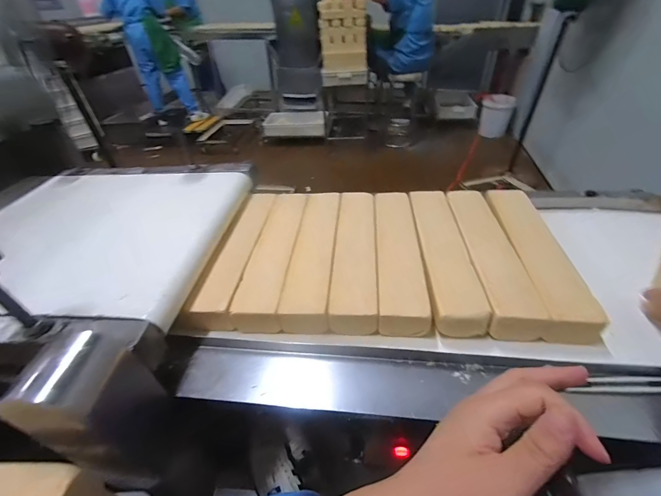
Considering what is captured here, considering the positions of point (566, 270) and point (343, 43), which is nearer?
point (566, 270)

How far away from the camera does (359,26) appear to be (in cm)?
188.8

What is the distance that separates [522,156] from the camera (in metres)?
2.20

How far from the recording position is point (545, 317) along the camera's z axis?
43.0 centimetres

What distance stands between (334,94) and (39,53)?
200.0 centimetres

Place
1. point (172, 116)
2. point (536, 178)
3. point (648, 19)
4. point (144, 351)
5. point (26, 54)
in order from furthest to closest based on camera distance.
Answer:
point (172, 116)
point (536, 178)
point (648, 19)
point (26, 54)
point (144, 351)

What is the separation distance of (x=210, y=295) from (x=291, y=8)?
7.538ft

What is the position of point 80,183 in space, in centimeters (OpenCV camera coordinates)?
(-55.7, -14.3, 70.6)

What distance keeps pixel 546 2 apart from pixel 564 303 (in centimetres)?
224.3

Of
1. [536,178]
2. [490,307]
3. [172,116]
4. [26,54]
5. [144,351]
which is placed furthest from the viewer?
[172,116]

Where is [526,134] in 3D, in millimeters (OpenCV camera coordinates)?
(1262, -732, 2036)

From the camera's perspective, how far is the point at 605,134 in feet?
5.28

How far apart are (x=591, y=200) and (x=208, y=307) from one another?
786 millimetres

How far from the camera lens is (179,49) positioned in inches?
88.12

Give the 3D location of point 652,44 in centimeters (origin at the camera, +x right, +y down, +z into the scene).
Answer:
(122.6, -77.3, 120.3)

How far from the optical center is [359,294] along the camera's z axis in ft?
1.62

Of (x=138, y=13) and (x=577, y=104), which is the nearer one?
(x=577, y=104)

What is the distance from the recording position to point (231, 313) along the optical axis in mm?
478

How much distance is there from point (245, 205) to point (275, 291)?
27.0 cm

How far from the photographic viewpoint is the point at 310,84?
8.469 feet

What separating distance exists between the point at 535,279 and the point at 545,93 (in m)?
1.82

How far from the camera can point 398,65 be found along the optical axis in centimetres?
214.4

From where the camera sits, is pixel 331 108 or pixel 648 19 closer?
pixel 648 19
